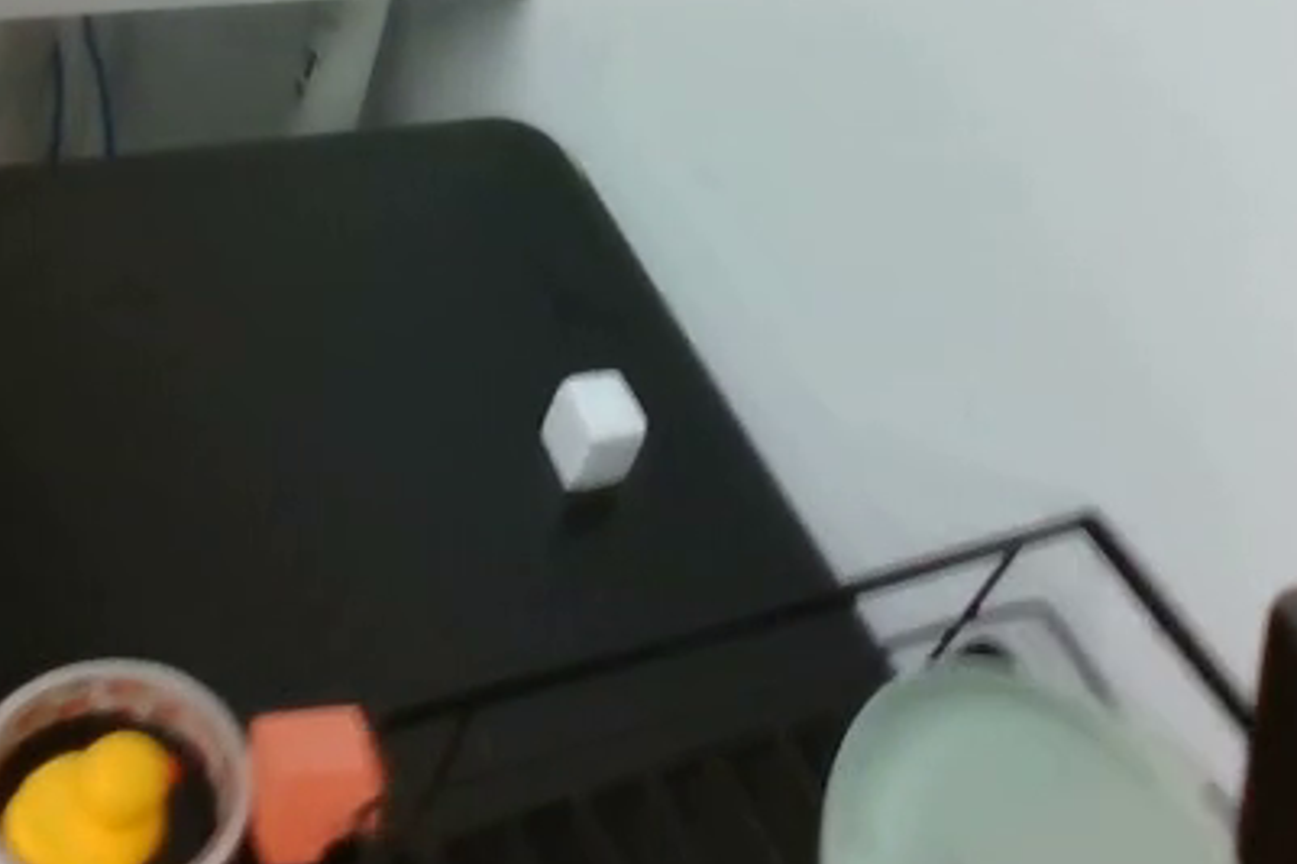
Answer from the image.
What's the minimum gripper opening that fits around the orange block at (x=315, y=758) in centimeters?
~4.2 centimeters
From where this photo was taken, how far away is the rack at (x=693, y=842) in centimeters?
~70.1 centimeters
